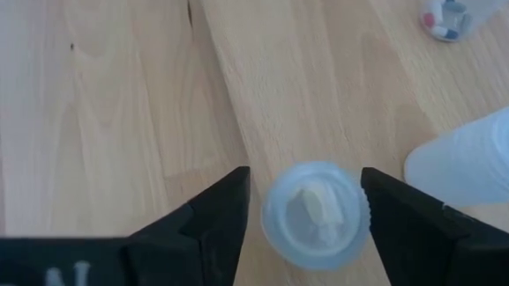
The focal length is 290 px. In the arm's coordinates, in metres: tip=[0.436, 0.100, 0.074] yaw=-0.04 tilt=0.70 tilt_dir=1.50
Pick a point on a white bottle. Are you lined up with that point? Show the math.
White bottle: pixel (490, 163)
Going straight down, the gripper lands at: (308, 184)
Offset right in the image ≈ 0.062 m
Offset up in the image ≈ 0.004 m
Image right, in the arm's axes = (cos(yaw), sin(yaw)) = (cos(-0.04), sin(-0.04)) = (0.999, -0.040)
Image up, in the arm's axes = (-sin(yaw), cos(yaw)) = (0.040, 0.999)
Move = offset right * image right + offset up * image up = 0.062 * (0.999, -0.040) + 0.004 * (0.040, 0.999) = (0.062, 0.002) m
Target = tip + move = (0.436, 0.100) + (0.062, 0.002) = (0.498, 0.102) m
Distance to move = sqrt(0.062^2 + 0.002^2) = 0.062 m
Lined up (within 0.02 m)? 0.062 >= 0.02, so no
